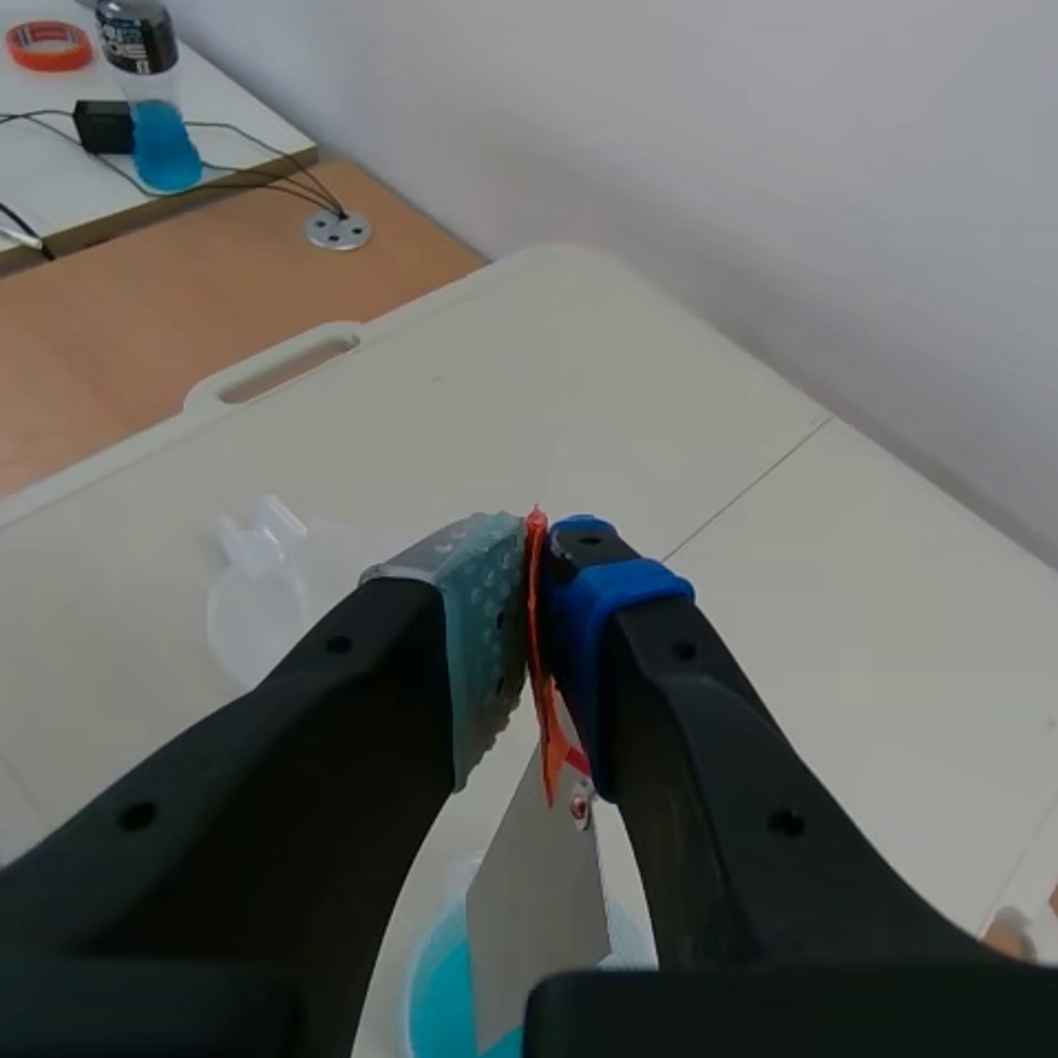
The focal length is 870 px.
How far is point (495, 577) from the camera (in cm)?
11.5
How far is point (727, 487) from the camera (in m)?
0.572
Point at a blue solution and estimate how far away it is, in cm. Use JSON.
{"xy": [168, 164], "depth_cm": 95.6}
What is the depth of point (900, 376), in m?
0.735
